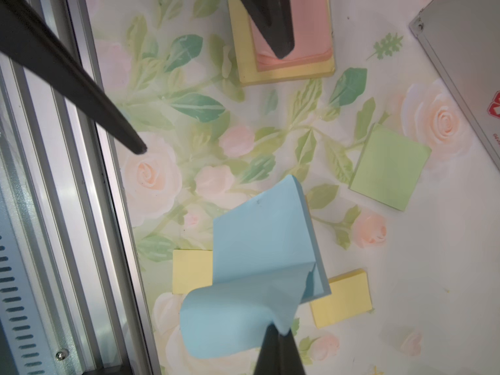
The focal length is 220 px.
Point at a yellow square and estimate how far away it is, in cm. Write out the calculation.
Location: (348, 301)
Edges: (311, 308), (368, 288)
Size in the image = sqrt((368 - 311)^2 + (308 - 288)^2) = 60 px
Actual size: about 7.8 cm
Depth = focal length * actual size / size in the image = 220 * 7.8 / 60 = 28.6 cm
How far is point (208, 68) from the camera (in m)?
0.236
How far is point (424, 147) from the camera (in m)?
0.276
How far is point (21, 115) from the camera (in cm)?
22.1
